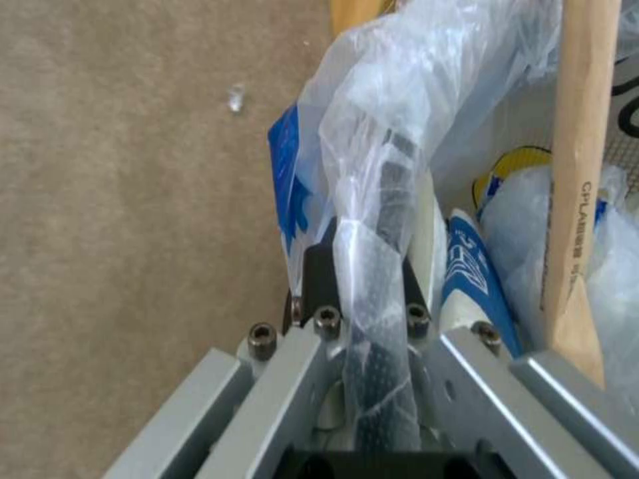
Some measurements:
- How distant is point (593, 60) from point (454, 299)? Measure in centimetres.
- Approximately 6.8 centimetres.
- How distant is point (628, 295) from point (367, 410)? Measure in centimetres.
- Approximately 10.4 centimetres.
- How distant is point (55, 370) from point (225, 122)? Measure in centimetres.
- Approximately 29.1 centimetres.
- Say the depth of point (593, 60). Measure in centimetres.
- 8.3 centimetres from the camera.
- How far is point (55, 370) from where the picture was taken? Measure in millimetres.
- Point (55, 370) sits about 326 millimetres away.
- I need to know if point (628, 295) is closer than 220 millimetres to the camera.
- yes
